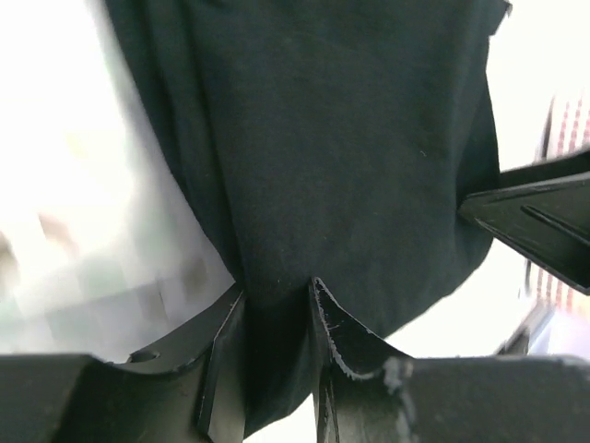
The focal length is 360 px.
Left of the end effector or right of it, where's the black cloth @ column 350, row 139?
The black cloth @ column 350, row 139? right.
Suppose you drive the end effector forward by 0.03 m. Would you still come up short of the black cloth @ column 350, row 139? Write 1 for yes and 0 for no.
1
